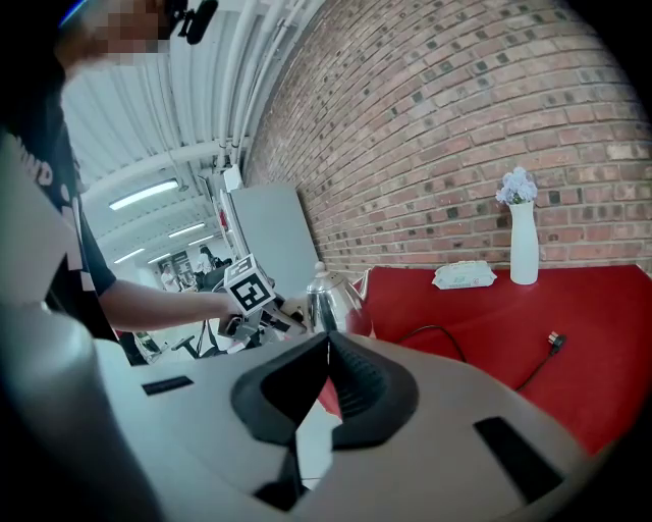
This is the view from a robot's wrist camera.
How much is the distance from the spot at pixel (x=268, y=151) to the spot at pixel (x=219, y=238)? In cm, please. Tell me briefly.
=> Close to 380.2 centimeters.
From the camera's point of view, how much farther is the spot at pixel (x=268, y=151) than the spot at pixel (x=367, y=174)? In cm, please. Tell me briefly.
=> Depth difference is 76.6 centimeters.
What's the distance to the spot at pixel (x=204, y=162) from the camera position? In cm, please. Tell me briefly.
=> Roughly 211.5 centimeters.
Find the depth of the spot at pixel (x=219, y=238). In cm, please. Tell me briefly.
=> 413.6 centimeters.
